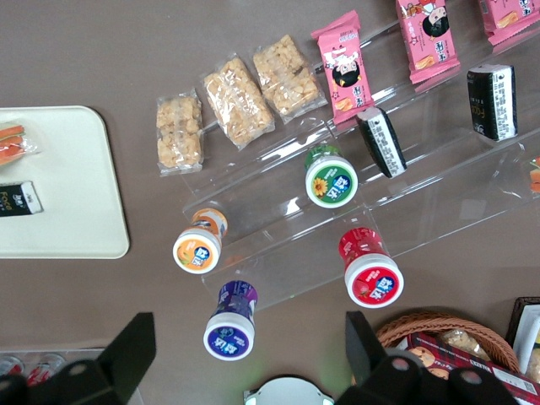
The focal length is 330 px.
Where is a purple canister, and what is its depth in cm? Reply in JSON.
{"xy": [230, 323], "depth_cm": 34.6}
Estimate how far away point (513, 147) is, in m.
0.363
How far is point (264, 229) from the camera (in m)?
0.479
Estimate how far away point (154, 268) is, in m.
0.597
